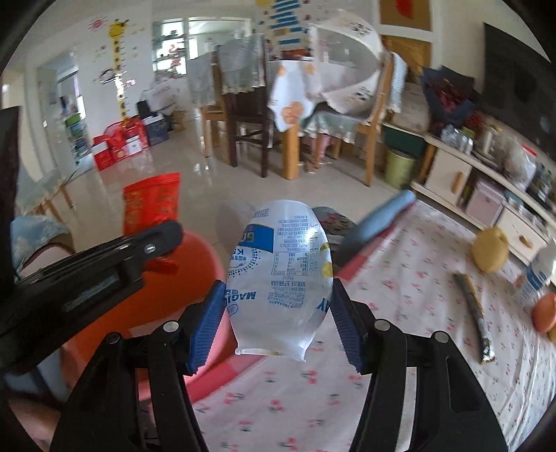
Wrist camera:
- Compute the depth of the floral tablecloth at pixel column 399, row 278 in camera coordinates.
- It's about 25.7 cm away.
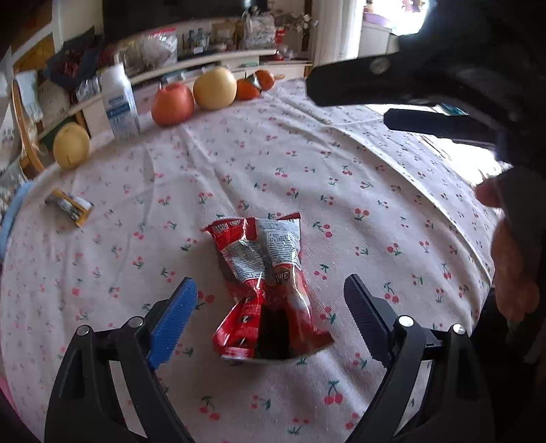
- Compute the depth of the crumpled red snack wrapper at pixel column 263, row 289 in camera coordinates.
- It's about 11.6 cm away.
